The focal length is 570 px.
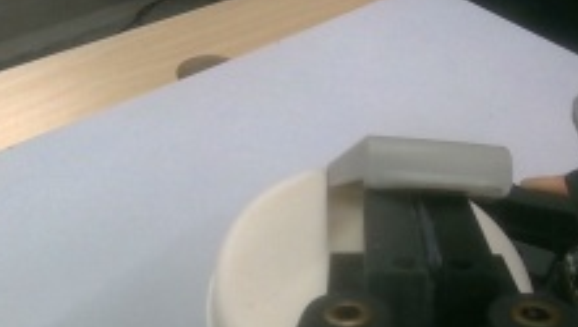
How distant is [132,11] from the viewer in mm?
1813

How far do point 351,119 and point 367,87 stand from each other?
0.040 metres

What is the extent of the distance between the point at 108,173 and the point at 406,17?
11.71 inches

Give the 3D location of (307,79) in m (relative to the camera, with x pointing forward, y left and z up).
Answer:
(0.409, -0.014, 0.059)

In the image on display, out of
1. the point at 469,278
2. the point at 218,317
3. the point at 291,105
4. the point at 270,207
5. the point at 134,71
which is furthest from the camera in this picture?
the point at 134,71

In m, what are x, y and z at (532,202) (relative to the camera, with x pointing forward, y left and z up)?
(0.171, -0.077, -0.012)

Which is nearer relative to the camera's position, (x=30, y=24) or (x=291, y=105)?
(x=291, y=105)

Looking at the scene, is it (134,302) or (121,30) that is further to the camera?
(121,30)

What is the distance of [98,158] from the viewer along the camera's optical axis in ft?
1.090

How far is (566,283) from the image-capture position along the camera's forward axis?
149 mm

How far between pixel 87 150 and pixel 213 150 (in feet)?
0.227

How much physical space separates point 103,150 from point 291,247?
8.90 inches

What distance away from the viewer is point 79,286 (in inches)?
10.56

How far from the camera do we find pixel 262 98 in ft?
1.273

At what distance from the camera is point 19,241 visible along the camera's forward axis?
11.23 inches

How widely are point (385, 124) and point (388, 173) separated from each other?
0.273 metres

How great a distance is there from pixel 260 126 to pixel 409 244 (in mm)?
283

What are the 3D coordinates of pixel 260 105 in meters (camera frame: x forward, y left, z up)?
(0.381, 0.018, 0.038)

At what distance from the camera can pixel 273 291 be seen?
129 mm

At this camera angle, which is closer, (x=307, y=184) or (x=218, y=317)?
(x=218, y=317)

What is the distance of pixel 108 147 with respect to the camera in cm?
33.9

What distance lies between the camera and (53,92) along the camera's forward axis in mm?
412

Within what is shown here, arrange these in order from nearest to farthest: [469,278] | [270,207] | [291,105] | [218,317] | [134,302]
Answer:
[469,278]
[218,317]
[270,207]
[134,302]
[291,105]
